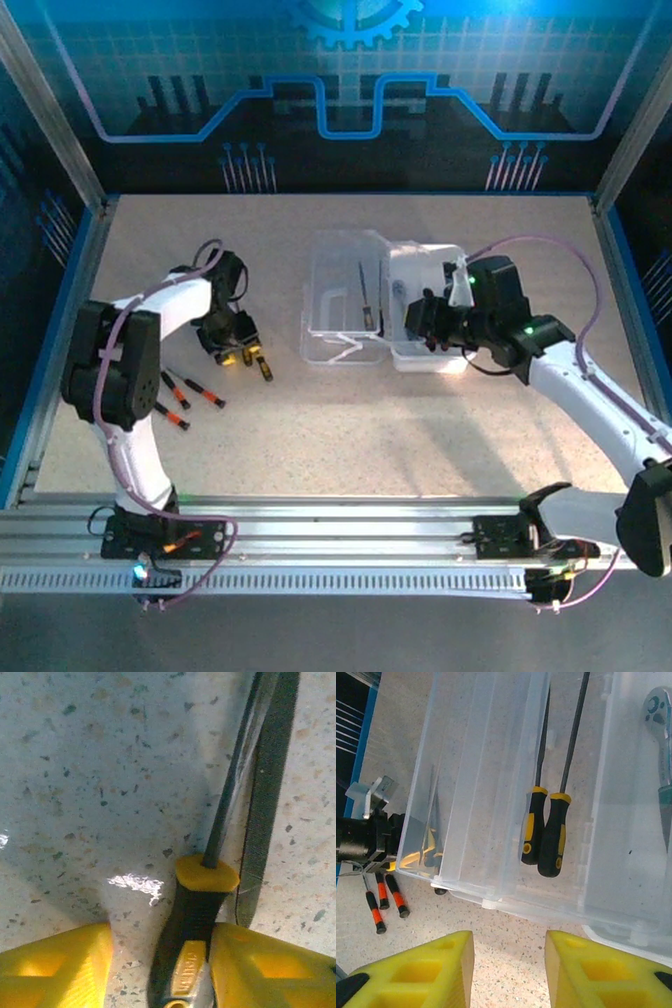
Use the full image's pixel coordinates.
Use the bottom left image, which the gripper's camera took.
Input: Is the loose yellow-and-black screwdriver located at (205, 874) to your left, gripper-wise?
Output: No
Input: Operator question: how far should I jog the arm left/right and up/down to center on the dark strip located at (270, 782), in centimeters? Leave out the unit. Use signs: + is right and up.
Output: [2.8, 5.1]
